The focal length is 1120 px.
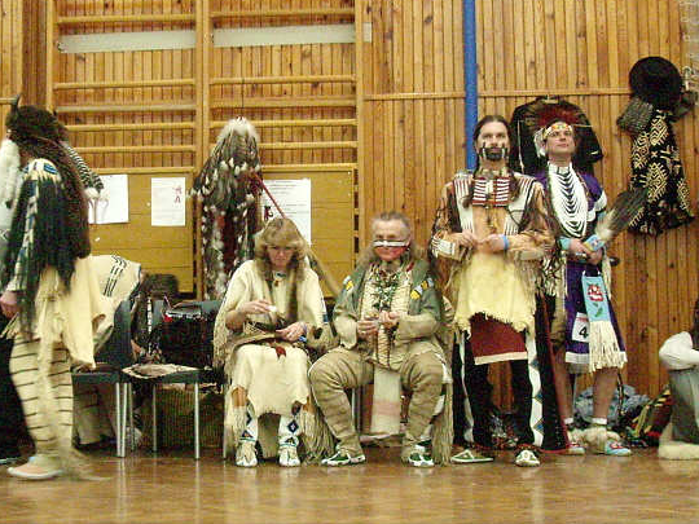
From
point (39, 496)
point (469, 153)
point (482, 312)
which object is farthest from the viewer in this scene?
point (469, 153)

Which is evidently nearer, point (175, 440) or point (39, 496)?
point (39, 496)

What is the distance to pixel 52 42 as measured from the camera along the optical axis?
6741 millimetres

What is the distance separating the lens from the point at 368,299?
508cm

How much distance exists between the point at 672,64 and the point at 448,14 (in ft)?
4.40

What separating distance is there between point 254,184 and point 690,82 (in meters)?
2.61

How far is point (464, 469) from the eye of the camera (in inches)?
183

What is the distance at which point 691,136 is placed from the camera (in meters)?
6.66

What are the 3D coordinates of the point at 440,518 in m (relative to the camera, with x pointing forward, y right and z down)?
(3.27, 0.26, 0.74)

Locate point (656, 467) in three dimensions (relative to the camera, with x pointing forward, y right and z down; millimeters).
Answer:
(4711, 1274, 854)

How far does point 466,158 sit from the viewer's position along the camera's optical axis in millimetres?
6649

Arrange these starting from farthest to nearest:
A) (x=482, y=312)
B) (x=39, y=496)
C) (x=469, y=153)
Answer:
1. (x=469, y=153)
2. (x=482, y=312)
3. (x=39, y=496)

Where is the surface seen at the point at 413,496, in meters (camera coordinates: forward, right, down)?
(3.78, 0.22, 0.79)

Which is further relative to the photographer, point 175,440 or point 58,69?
point 58,69

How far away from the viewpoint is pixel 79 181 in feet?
13.5

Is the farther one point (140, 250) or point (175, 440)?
point (140, 250)

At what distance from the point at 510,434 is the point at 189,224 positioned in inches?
92.1

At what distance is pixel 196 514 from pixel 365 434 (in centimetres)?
247

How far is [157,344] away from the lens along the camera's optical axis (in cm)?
574

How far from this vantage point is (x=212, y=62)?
6.88m

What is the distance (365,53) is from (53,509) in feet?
13.4

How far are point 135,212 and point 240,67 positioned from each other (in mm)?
1110

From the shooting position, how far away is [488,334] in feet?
16.3
